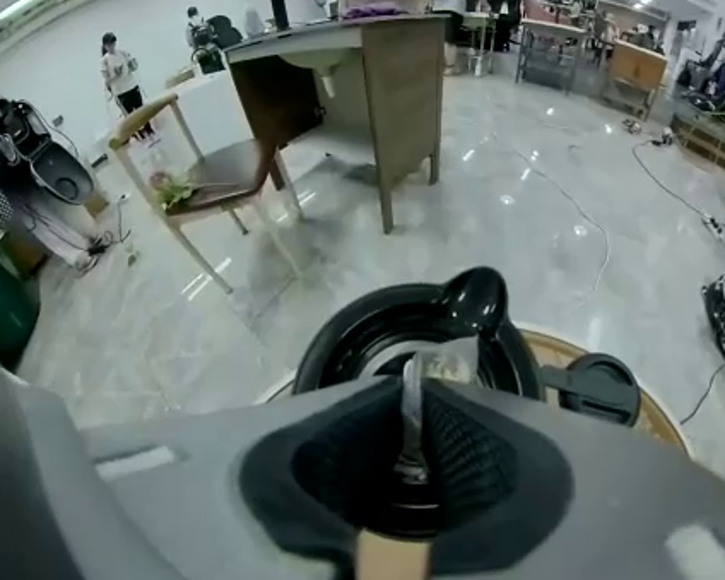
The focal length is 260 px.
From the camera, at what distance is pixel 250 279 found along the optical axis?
1063 millimetres

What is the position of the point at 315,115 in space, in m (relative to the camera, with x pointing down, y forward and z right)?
(-0.995, 1.300, -0.309)

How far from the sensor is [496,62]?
2.418m

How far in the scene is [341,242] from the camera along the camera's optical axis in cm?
108.1

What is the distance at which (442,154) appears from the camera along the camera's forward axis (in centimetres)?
134.9

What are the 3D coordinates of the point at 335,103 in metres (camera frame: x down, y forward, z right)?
(-1.005, 1.198, -0.181)

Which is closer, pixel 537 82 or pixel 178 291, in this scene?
pixel 178 291

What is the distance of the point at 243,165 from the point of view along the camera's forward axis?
0.753 metres

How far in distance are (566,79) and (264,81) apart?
11.599 feet

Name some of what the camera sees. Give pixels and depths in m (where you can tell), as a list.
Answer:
- tea bag (411, 387)
- teapot (337, 346): 0.122 m

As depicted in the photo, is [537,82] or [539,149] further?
[537,82]

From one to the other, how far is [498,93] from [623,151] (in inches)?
57.42

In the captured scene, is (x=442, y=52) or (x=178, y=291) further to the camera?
(x=178, y=291)

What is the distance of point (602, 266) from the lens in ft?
2.486

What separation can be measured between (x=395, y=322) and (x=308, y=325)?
806 millimetres

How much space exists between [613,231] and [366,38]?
1273 mm

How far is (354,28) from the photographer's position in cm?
44.6

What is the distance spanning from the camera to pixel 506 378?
0.104 m
